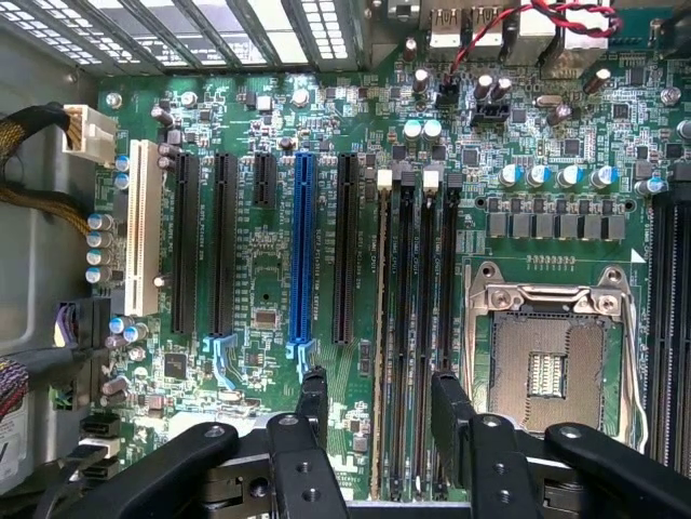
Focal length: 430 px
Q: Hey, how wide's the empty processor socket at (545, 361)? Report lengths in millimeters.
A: 48mm
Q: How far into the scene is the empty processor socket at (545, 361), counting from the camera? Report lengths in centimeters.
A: 19.6cm
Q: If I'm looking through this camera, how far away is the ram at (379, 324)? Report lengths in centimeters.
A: 20.4cm
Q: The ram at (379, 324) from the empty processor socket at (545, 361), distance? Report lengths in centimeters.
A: 7.9cm
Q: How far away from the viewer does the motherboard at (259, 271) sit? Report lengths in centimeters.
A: 21.4cm
